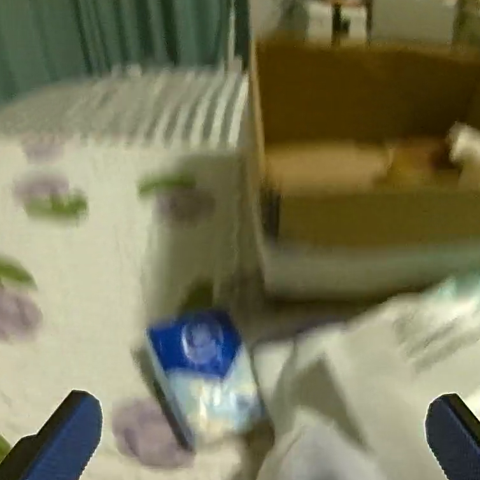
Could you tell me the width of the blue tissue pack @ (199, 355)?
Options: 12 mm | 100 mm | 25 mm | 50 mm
50 mm
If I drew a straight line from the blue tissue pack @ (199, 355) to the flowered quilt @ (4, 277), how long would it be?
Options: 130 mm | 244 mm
130 mm
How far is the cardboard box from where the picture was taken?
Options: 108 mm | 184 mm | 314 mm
184 mm
